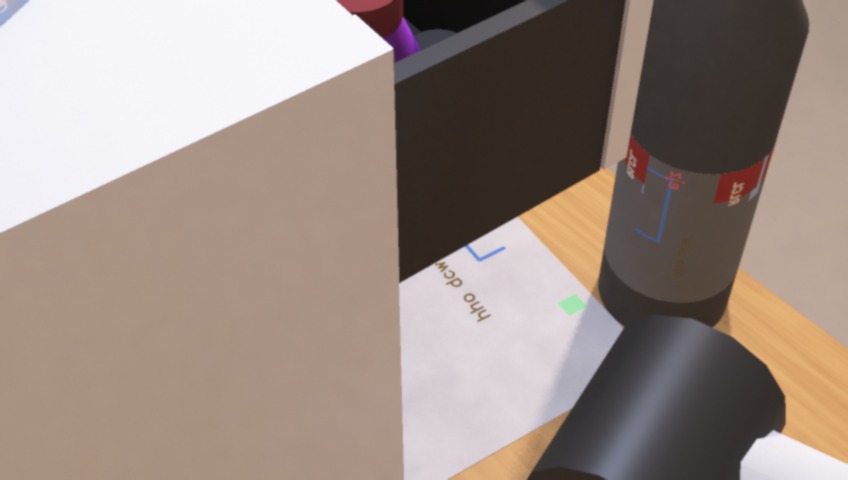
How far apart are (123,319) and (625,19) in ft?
0.688

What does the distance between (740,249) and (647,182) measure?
0.296 feet

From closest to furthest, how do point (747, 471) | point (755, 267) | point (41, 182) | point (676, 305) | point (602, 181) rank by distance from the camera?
point (41, 182), point (747, 471), point (676, 305), point (602, 181), point (755, 267)

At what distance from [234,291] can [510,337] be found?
47.2 centimetres

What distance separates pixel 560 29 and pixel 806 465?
167 mm

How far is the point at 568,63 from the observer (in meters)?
0.424

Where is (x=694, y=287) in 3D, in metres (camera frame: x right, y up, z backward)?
(0.169, -0.030, -0.755)

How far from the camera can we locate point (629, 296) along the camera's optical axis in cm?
78.0

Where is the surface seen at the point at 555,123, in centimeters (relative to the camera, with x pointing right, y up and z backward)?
(4.8, 4.3, -44.3)

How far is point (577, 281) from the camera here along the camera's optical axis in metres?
0.829

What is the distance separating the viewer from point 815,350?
79.1cm

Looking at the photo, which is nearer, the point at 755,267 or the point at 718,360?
the point at 718,360

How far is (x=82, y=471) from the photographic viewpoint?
1.147 ft

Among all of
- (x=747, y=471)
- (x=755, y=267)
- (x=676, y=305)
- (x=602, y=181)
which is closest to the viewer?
(x=747, y=471)

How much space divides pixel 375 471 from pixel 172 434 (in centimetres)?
11.7

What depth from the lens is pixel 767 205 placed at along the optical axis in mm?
1850

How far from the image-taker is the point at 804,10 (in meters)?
0.639

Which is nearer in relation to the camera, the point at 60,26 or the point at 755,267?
the point at 60,26

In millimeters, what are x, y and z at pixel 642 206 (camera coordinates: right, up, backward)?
(130, 20, -720)

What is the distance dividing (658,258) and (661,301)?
0.039 meters

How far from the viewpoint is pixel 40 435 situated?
0.328 m

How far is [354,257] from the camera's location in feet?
1.202
